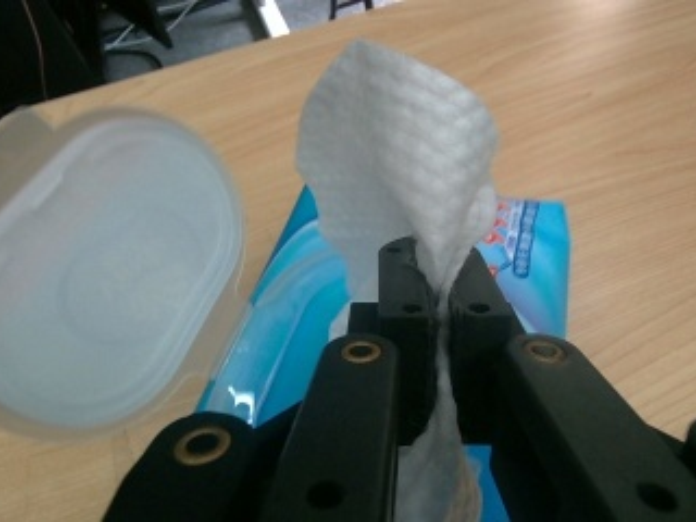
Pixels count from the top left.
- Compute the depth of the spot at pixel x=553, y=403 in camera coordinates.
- approx. 2.3 in
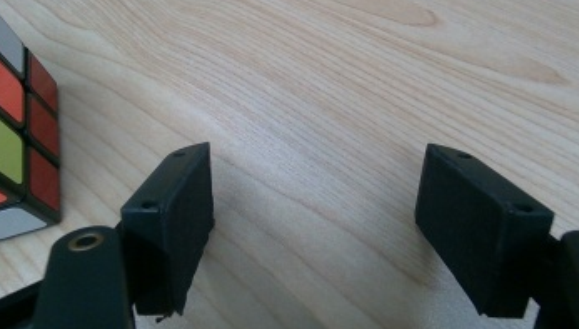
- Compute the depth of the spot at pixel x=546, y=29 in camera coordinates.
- approx. 5.7 in
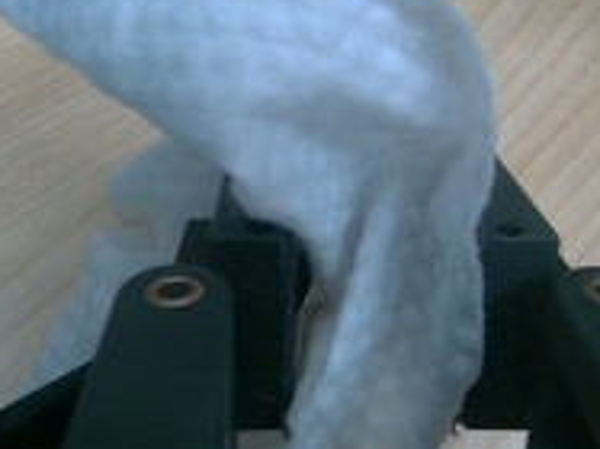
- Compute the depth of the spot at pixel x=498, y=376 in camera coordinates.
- approx. 3.2 in
